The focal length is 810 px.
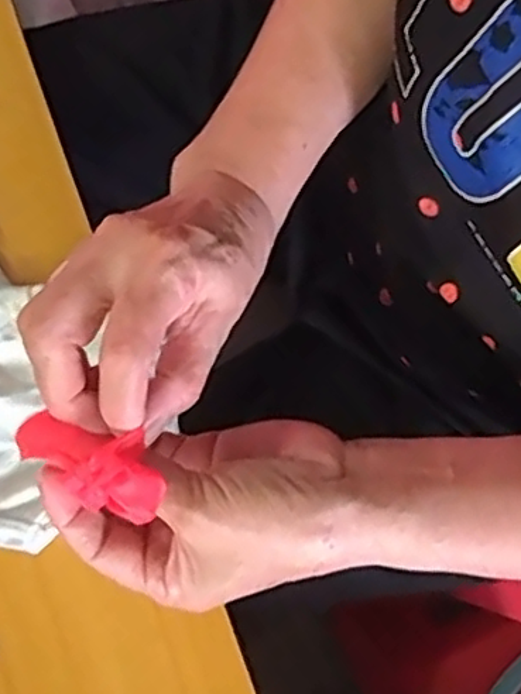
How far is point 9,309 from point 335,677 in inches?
27.39

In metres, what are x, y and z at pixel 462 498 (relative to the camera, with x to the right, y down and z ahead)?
(0.080, 0.060, 0.318)

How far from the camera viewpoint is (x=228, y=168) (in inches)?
14.43

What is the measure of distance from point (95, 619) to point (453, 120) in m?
0.286

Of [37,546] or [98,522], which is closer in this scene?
[98,522]

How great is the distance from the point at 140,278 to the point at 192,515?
0.297 feet

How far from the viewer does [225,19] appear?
0.508m

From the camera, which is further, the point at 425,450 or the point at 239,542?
the point at 425,450

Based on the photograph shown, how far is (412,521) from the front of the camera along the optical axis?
1.019 feet

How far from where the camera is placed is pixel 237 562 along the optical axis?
313 mm

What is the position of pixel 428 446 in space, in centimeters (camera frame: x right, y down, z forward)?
(7.1, 4.2, 34.2)

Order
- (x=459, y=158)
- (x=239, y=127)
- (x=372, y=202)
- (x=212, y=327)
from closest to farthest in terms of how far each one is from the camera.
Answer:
1. (x=459, y=158)
2. (x=212, y=327)
3. (x=239, y=127)
4. (x=372, y=202)

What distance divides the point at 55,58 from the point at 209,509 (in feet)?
1.073

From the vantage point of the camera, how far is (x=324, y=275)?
1.611ft

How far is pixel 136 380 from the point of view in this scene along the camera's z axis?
0.962 ft

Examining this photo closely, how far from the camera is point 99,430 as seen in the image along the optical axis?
1.025 feet

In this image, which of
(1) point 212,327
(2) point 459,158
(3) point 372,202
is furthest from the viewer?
(3) point 372,202

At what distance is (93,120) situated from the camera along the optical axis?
498 mm

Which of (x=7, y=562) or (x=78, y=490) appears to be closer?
(x=78, y=490)

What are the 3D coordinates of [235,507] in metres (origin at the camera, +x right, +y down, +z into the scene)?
(-0.009, 0.060, 0.303)

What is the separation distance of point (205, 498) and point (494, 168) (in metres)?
0.159

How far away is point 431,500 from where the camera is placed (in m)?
0.315

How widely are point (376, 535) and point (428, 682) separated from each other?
370 millimetres
